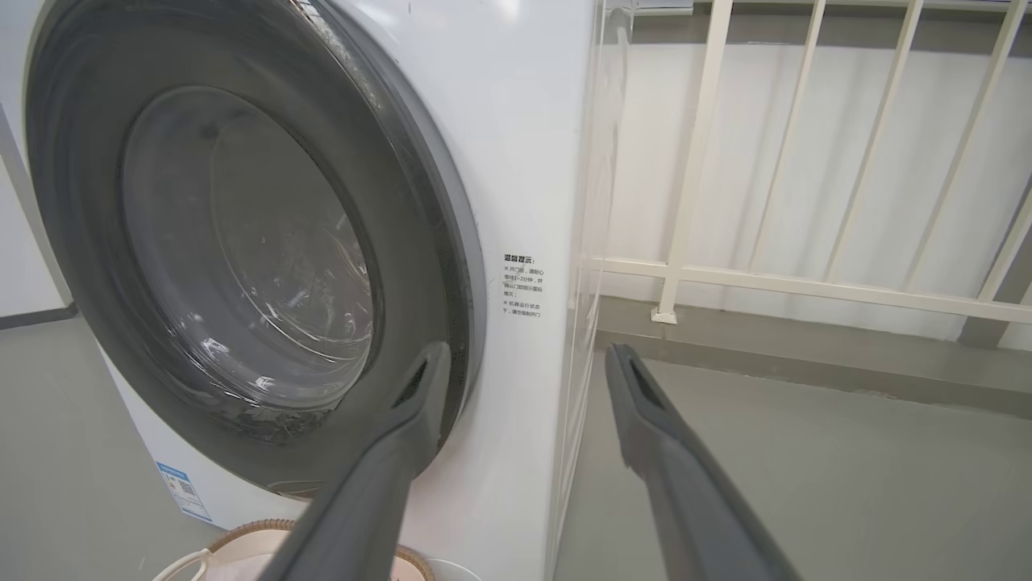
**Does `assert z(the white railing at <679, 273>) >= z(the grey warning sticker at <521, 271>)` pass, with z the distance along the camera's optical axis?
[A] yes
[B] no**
A

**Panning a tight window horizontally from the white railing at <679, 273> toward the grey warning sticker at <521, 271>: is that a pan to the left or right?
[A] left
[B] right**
A

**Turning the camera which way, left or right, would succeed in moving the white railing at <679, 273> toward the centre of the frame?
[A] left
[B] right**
B

